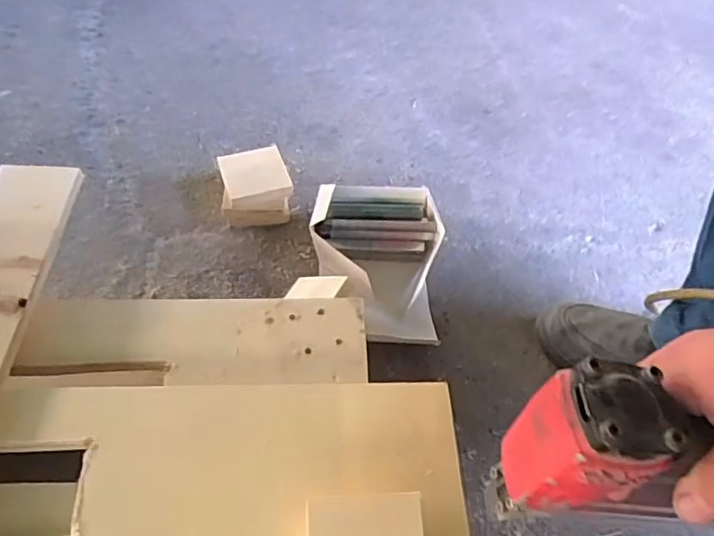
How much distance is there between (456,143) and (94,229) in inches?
19.01

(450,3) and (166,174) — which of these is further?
(450,3)

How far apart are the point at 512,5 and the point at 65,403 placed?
38.14 inches

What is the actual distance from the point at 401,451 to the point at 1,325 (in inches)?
12.43

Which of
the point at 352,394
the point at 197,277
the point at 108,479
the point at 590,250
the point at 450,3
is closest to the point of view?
the point at 108,479

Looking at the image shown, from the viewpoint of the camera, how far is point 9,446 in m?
0.420

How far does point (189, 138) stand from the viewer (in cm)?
78.9

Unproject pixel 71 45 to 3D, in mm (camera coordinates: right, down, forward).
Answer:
(-435, -339, 903)

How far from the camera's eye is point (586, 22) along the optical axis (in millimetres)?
1034

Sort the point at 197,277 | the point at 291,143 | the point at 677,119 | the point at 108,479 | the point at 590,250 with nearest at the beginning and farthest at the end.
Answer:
the point at 108,479, the point at 197,277, the point at 590,250, the point at 291,143, the point at 677,119

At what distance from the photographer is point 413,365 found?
58.6 centimetres

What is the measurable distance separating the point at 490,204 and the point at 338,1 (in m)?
0.490

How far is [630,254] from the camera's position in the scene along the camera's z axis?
72.2 cm

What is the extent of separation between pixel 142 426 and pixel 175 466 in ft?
0.129

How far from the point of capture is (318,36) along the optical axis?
37.43 inches

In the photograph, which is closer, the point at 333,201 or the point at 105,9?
the point at 333,201

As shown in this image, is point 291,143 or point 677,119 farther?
point 677,119

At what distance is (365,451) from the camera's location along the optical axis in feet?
1.394

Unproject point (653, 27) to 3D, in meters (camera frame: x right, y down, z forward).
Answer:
(0.518, -0.421, 1.037)

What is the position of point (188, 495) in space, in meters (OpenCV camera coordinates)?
(-0.113, 0.153, 0.398)

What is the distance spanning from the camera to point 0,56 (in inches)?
34.30

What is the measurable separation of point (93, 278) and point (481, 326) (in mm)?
427

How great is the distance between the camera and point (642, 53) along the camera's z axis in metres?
0.986
